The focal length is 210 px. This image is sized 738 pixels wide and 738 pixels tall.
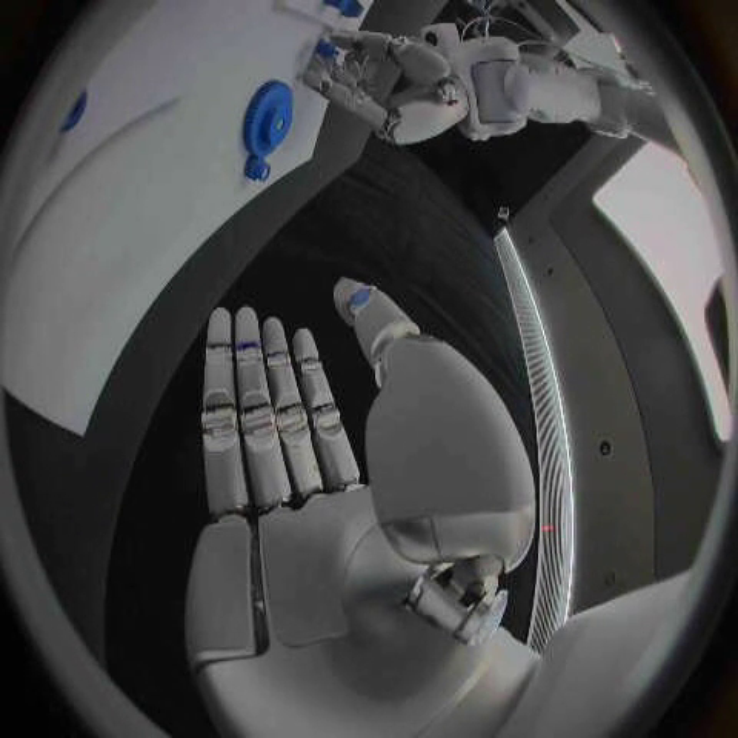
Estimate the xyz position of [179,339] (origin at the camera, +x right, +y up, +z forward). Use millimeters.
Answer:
(-200, 26, 168)

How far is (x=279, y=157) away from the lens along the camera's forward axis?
18.6 centimetres

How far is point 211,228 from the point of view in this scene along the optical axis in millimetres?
143

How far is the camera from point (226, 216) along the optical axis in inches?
6.20

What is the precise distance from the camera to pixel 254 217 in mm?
221

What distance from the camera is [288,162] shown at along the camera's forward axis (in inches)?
8.36

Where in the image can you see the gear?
(269, 116)

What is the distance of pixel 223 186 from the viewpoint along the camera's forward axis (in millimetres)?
129

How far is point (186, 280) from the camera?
14.8 centimetres

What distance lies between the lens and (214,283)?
20.2 centimetres
